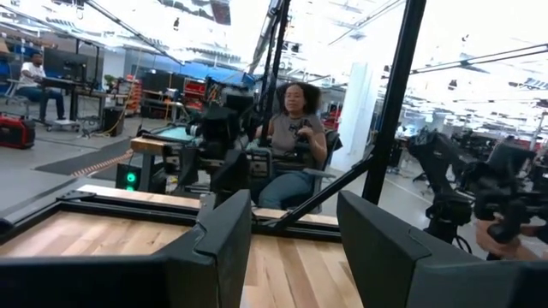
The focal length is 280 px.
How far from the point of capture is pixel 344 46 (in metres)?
4.774

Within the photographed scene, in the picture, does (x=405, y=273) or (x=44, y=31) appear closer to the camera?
(x=405, y=273)

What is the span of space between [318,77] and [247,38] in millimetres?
1466

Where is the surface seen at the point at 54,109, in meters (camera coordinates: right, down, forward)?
(-3.907, -0.829, 4.833)

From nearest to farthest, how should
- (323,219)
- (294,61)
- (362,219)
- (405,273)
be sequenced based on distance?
(405,273)
(362,219)
(323,219)
(294,61)

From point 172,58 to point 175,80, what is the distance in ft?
1.338

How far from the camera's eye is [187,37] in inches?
196.51

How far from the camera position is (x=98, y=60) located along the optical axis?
5.049 meters

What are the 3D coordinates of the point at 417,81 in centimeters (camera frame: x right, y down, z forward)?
(246.8, -129.8, 480.2)

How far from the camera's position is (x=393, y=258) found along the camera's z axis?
6.7 cm

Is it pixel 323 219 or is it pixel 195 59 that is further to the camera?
pixel 195 59

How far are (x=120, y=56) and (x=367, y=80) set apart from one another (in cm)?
446.1

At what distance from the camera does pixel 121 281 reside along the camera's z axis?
3.5cm

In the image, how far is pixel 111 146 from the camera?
4.431 meters

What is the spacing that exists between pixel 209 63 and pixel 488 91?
4837 millimetres

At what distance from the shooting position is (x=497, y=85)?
14.745 feet

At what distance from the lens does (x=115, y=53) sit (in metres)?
5.115
